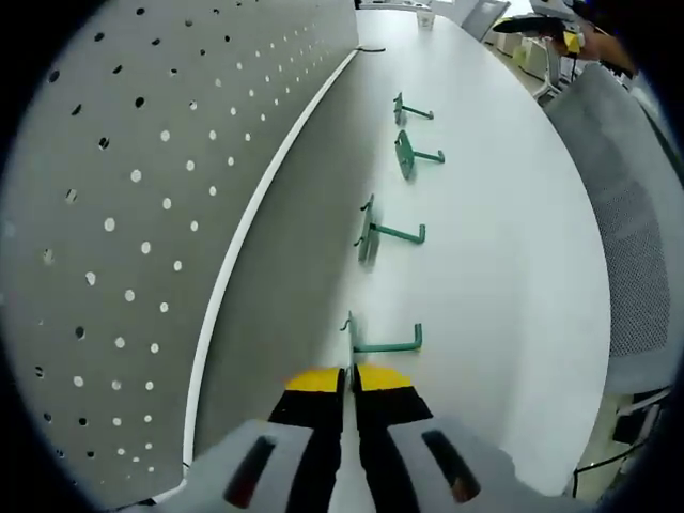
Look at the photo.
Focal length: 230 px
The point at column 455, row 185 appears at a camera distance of 0.160m.
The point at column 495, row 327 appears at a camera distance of 0.119m.
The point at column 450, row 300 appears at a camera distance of 0.130m.
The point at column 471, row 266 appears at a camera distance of 0.136m.
